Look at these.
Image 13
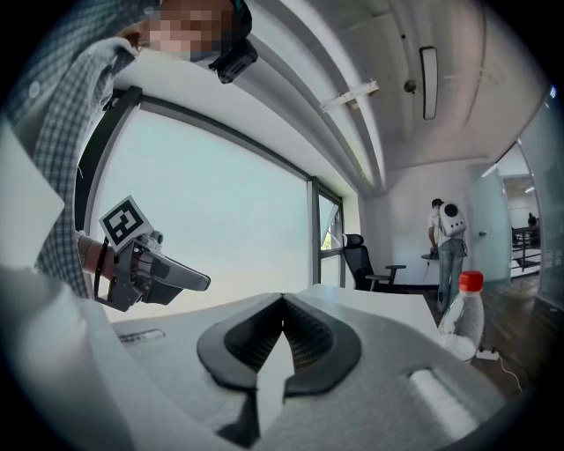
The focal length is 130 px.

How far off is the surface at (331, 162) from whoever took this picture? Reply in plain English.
The surface at (331, 162) sits about 118.9 centimeters away.
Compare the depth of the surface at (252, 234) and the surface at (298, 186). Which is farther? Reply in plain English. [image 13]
That's the surface at (298, 186).
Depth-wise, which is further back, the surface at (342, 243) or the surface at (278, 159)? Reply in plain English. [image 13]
The surface at (342, 243), I'd say.
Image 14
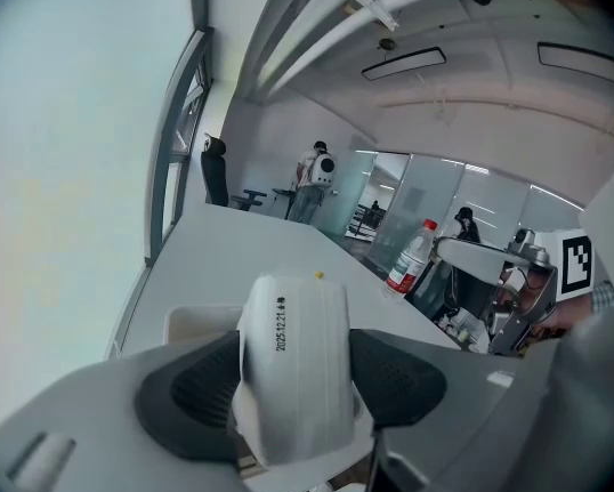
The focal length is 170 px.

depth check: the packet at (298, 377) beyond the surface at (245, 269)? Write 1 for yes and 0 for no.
0
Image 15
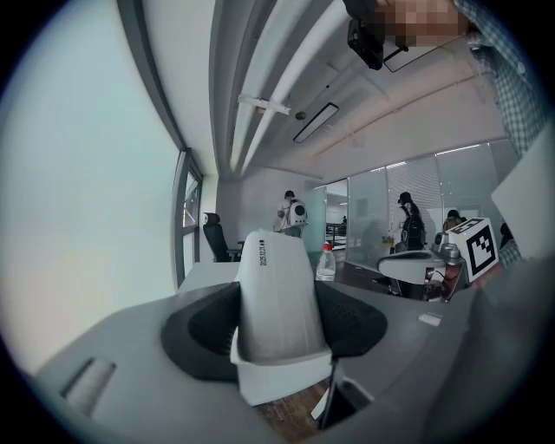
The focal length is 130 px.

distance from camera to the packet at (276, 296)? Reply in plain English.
I'd estimate 7.4 centimeters.
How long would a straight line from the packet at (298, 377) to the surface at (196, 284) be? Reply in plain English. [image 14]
23.8 centimeters
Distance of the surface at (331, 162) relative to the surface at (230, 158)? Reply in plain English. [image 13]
I get 92.7 centimeters.
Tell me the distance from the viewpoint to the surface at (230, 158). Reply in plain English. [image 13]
It's about 81.6 centimeters away.
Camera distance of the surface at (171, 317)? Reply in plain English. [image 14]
10.9 centimeters.
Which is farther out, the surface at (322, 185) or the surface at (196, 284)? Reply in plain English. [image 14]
That would be the surface at (322, 185).
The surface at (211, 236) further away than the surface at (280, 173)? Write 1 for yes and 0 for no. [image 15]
0
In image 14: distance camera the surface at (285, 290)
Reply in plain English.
9.4 centimeters from the camera.
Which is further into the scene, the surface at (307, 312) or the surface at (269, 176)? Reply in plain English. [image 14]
Probably the surface at (269, 176).
